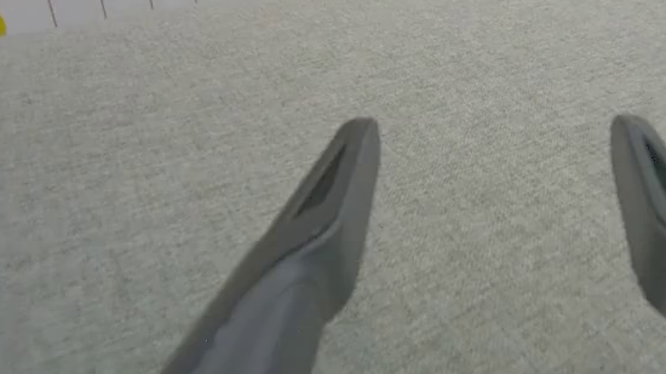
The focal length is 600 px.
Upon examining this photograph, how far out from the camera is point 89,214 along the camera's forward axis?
15.1cm

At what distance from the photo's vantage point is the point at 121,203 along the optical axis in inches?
6.05

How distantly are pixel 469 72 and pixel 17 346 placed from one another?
5.69 inches

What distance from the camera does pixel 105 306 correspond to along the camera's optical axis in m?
0.131

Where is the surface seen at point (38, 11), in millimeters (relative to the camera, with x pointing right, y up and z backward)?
(-326, 200, -720)

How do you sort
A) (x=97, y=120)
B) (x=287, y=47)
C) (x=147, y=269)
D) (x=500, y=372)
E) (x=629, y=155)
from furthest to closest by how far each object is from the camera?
(x=287, y=47), (x=97, y=120), (x=147, y=269), (x=500, y=372), (x=629, y=155)

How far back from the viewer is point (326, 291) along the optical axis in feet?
0.291

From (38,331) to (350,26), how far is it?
15.1cm

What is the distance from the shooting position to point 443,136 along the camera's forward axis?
17.1 cm

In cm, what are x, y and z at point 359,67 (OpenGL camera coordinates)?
(0.9, 4.2, -20.5)

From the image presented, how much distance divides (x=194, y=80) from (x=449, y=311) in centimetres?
11.9

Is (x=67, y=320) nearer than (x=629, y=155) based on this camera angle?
No

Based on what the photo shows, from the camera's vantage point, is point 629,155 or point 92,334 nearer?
point 629,155

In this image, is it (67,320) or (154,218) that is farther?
(154,218)

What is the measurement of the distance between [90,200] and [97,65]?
0.240 feet

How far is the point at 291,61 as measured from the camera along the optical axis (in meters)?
0.211

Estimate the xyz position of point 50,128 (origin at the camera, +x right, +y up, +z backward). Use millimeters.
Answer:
(-76, 17, -180)

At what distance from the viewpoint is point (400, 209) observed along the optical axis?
5.82 inches

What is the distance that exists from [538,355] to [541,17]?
0.171 meters

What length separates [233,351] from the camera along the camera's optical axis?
72 mm

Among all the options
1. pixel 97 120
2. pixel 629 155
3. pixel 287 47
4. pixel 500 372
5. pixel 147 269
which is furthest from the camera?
pixel 287 47

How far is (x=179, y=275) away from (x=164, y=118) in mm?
63

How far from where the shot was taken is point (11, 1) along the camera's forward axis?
2.311 ft
